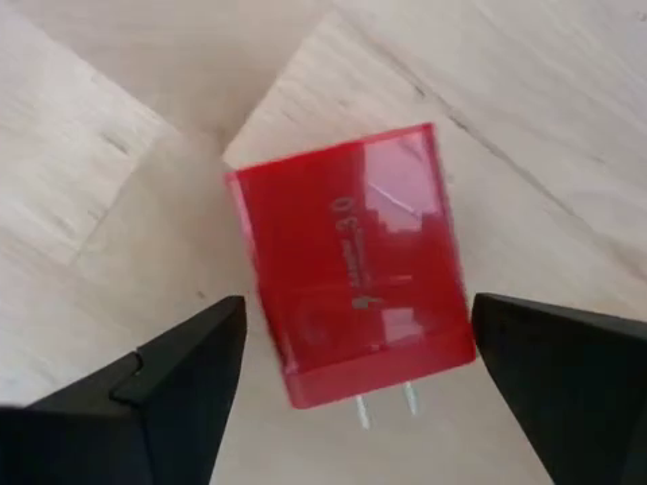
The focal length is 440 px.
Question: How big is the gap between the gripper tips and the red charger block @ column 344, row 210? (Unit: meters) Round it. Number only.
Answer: 0.03

